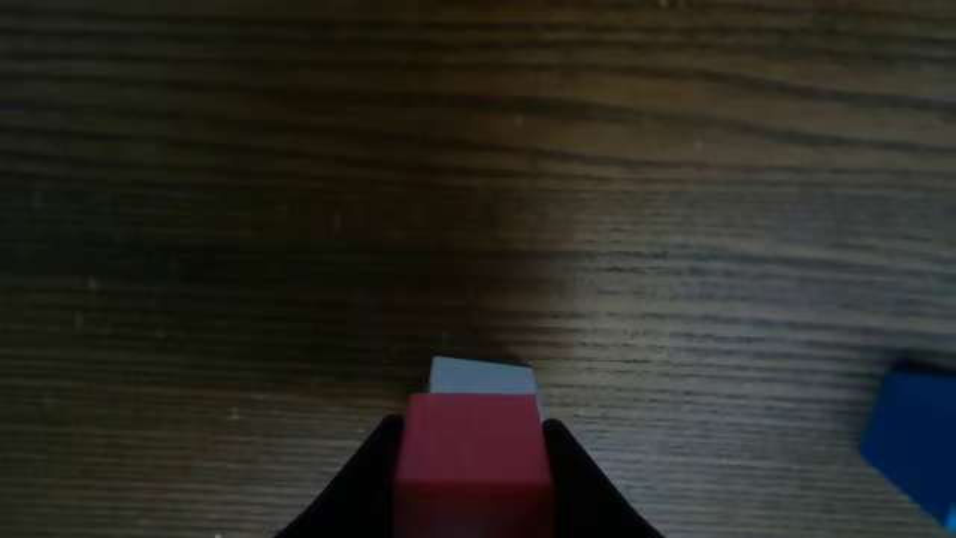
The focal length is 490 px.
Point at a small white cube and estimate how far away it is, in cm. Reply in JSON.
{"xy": [481, 378], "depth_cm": 12.1}
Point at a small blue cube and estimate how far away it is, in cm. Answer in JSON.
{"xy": [913, 440], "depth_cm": 11.7}
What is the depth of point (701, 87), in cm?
10.9
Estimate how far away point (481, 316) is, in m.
0.124
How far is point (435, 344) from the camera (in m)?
0.126
